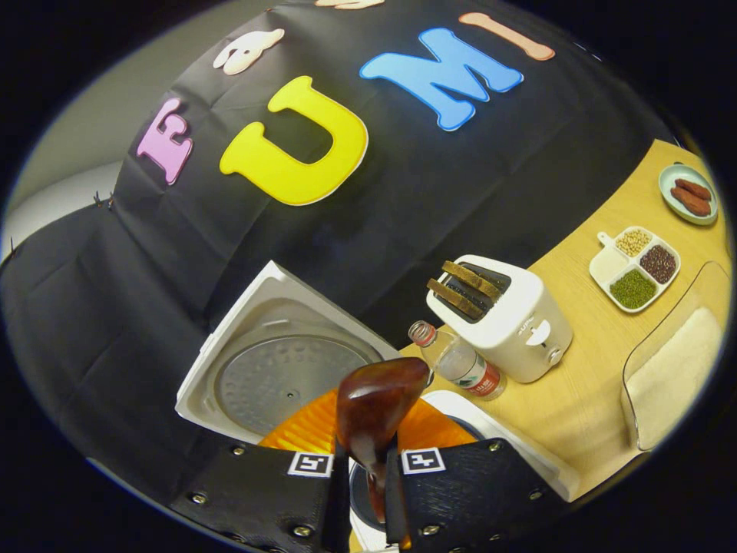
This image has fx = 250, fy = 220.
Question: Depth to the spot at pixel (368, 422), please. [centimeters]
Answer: Approximately 7 cm

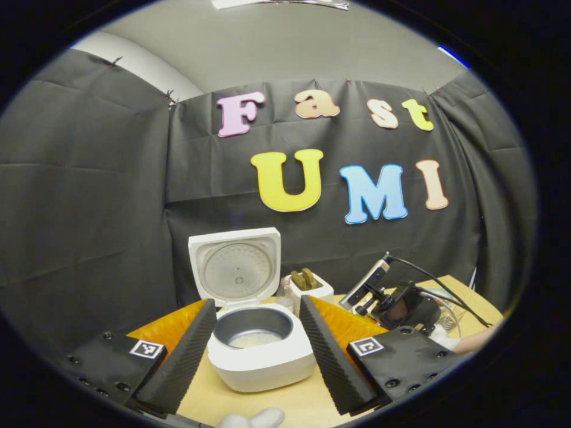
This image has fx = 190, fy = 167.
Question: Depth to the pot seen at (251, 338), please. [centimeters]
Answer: Approximately 48 cm

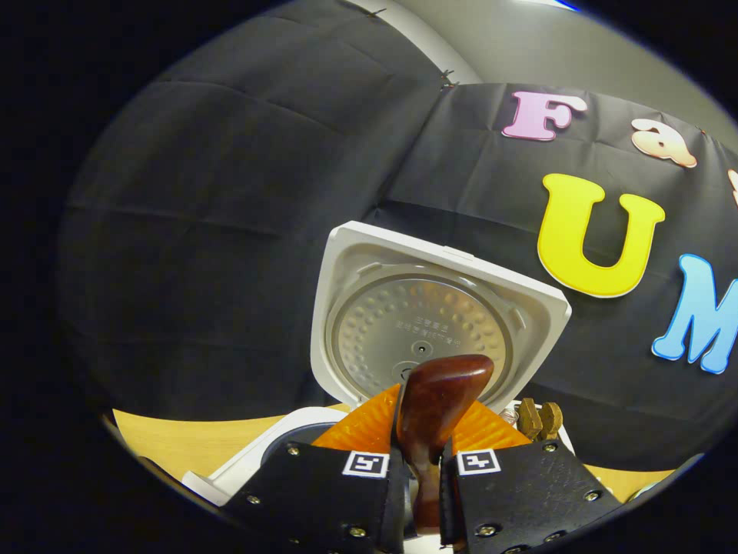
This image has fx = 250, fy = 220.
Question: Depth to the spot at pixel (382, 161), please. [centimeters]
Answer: Approximately 79 cm

